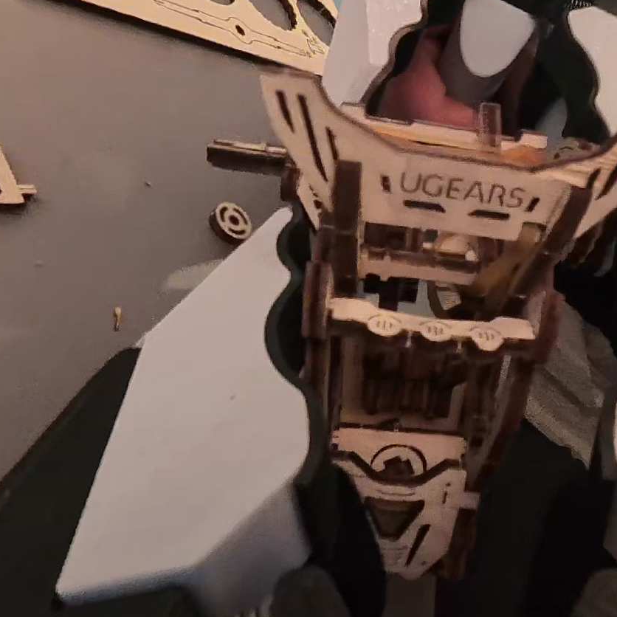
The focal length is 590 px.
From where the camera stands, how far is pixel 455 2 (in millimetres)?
169

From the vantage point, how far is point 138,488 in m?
0.078

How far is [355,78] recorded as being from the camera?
0.134 m

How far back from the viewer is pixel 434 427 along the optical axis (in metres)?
0.123

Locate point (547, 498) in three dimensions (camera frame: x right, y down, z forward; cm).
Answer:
(10.9, 8.6, 25.7)

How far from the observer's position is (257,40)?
0.251 m

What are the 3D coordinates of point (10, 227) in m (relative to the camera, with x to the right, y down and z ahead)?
(-0.063, -0.019, 0.156)

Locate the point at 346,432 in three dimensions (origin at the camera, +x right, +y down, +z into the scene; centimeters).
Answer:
(0.9, 2.5, 12.4)

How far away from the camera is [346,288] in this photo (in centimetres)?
11.0

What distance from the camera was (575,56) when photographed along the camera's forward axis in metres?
0.163

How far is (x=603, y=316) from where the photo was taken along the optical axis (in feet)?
1.140

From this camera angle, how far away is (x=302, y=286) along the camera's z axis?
0.357ft
